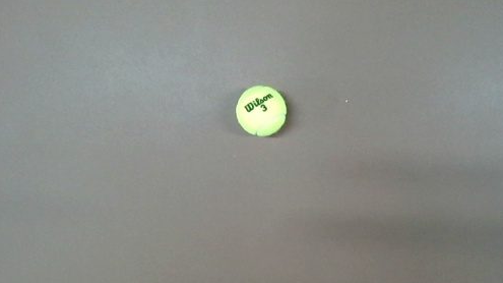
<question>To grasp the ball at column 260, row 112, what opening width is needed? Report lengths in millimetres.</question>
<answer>70 mm</answer>
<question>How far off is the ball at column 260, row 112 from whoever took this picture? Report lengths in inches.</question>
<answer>20 in</answer>
